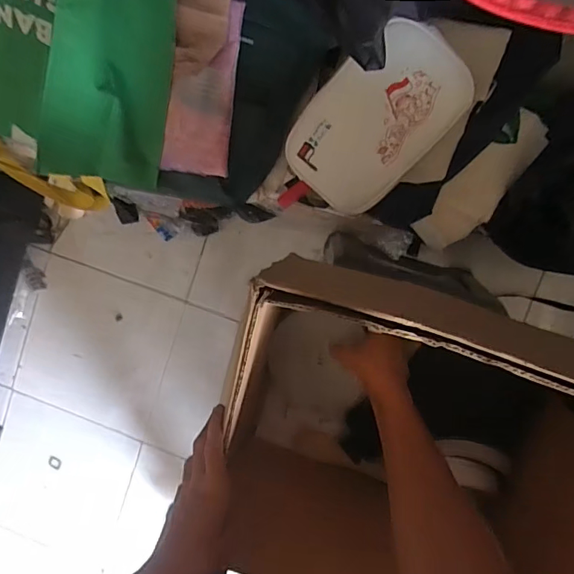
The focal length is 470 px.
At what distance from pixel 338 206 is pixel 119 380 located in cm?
90.8

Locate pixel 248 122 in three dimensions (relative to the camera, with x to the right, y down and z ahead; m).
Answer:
(-0.054, -0.229, 0.657)

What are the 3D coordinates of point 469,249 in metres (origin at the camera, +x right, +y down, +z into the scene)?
(0.437, -0.089, 1.135)

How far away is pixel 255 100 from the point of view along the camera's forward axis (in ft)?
2.10

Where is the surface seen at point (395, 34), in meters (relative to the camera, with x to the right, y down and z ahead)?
(0.127, -0.296, 0.554)

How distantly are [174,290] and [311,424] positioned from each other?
2.159 feet

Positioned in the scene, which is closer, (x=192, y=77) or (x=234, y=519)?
(x=192, y=77)

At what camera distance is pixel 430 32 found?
0.54 m

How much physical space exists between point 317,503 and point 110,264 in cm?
86.3

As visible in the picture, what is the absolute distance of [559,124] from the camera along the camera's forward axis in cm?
74.0

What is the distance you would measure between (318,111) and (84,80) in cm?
28.5

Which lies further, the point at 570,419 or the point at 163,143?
the point at 163,143

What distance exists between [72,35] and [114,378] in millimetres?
1019

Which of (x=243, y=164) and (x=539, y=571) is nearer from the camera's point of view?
(x=539, y=571)

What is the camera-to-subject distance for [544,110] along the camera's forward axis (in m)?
0.73

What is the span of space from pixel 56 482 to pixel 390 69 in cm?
137.9

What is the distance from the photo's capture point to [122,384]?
131.4 cm

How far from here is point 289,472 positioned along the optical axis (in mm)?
697

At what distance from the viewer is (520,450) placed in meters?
0.60

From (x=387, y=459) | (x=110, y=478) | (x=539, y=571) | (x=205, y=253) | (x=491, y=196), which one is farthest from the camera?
(x=110, y=478)

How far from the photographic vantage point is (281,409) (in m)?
0.72

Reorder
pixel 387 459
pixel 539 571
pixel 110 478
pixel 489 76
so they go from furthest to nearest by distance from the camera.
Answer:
pixel 110 478 > pixel 489 76 > pixel 539 571 > pixel 387 459

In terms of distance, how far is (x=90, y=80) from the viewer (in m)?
0.51
